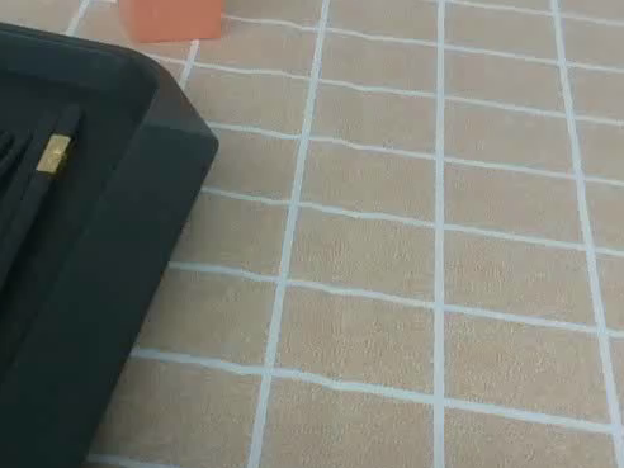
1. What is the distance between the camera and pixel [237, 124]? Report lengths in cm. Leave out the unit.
42
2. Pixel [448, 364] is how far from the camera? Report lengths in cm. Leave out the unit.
34
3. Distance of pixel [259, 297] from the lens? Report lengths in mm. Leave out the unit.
347
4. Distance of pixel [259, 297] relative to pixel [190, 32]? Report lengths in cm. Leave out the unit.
15
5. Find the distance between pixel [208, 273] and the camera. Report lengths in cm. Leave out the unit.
35
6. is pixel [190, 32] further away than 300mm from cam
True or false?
true
